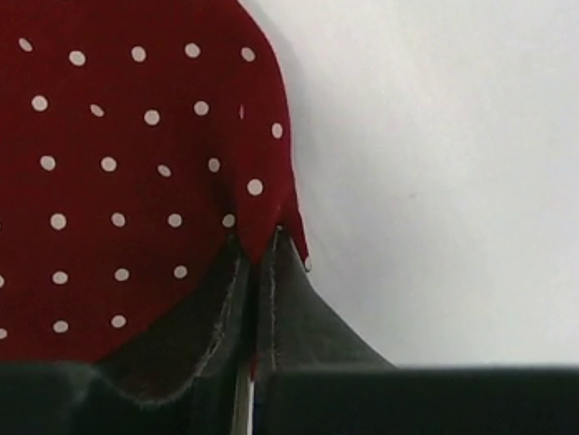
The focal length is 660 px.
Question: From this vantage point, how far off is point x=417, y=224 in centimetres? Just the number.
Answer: 16.2

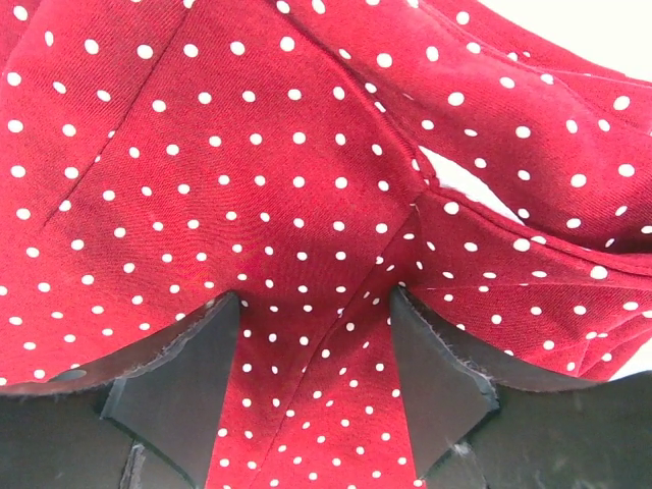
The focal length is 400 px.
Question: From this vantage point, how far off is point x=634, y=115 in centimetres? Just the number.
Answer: 12.4

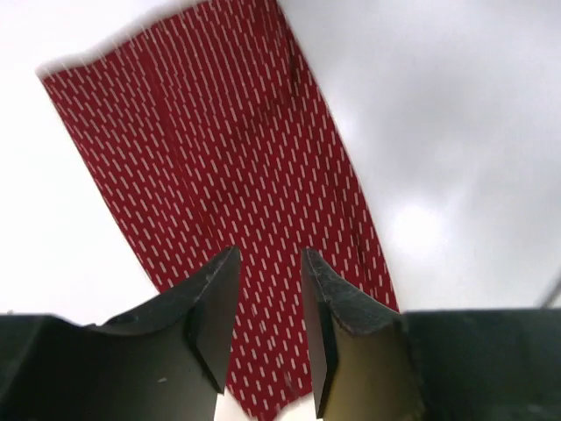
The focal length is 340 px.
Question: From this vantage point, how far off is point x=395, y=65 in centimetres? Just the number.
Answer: 34.3

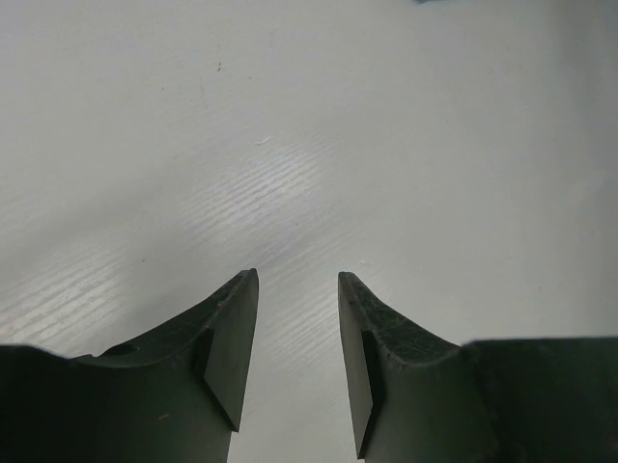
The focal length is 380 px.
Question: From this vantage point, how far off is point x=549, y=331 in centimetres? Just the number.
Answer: 31.8

